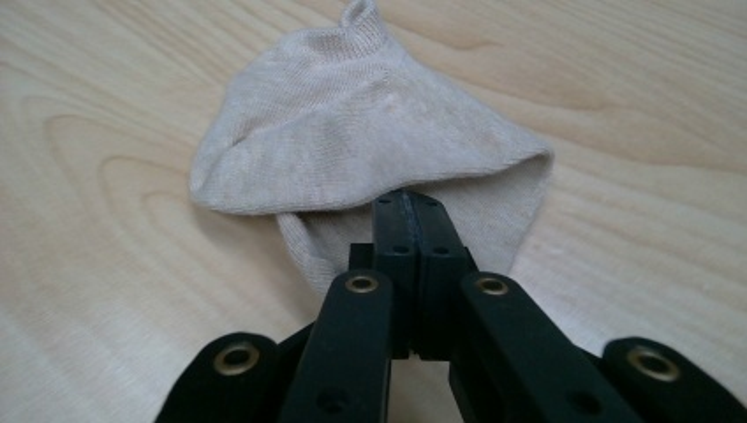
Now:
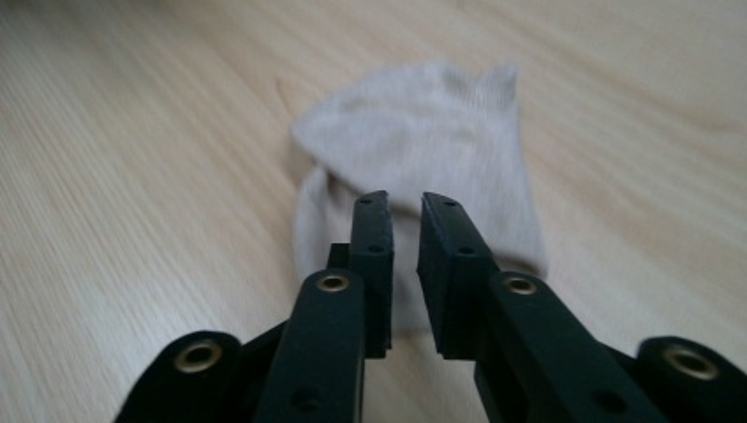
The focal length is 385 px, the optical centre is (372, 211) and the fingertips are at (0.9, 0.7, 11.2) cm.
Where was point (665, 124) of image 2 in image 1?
[420, 44]
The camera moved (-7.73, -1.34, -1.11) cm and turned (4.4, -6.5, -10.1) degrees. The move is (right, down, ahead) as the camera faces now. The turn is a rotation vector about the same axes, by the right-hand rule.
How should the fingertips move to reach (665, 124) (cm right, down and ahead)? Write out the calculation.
In image 1: (420, 44)
Lens distortion: small
Corrected for the turn = (420, 44) rotated by (-4.4, 6.5, 10.1) degrees = (489, 89)
Shift in x = 489 - 665 = -176 px
Pixels from centre = 489 - 372 = 117 px
Depth = (focal length * move right - pixels from centre * move ahead) / shift = (385 * (-7.73) - 117 * (-1.11)) / (-176) = (-2976.05 - (-129.87)) / (-176) = -2846.18 / (-176) = 16.2 cm
Right of the camera ≈ 12.5 cm
Down from the camera ≈ -3.7 cm
Offset = (right, down, depth) - fingertips = (12.5, -3.7, 16.2) - (0.9, 0.7, 11.2) = (11.6, -4.4, 5.0) cm
Between the fingers? no
